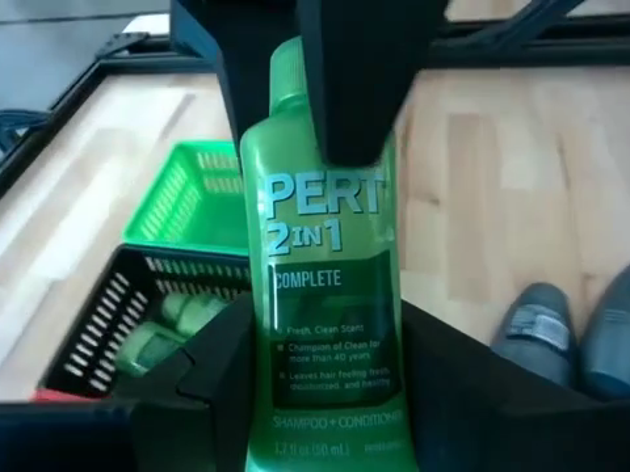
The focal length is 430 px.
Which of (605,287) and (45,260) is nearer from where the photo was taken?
(605,287)

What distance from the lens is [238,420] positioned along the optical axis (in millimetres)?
76

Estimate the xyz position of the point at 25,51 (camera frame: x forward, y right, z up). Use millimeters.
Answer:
(2719, -1959, 1250)

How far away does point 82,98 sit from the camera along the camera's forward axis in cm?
52.9

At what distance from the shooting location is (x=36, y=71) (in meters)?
2.52

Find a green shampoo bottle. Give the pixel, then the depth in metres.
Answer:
(327, 249), 0.085 metres

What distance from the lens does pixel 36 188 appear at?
42.9 centimetres

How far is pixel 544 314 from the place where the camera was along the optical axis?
0.26m

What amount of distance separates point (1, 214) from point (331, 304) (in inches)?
17.98

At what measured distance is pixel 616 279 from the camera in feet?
0.90

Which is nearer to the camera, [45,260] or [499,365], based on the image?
[499,365]

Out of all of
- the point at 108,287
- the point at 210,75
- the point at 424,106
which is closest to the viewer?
the point at 108,287

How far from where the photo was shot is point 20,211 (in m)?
0.41

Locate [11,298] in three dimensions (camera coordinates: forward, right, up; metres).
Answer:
(0.339, -0.258, -0.053)

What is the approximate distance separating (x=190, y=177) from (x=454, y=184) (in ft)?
0.75

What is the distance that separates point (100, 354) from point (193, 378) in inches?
9.70

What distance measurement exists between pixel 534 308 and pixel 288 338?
0.739ft

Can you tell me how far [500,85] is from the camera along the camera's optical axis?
1.485ft
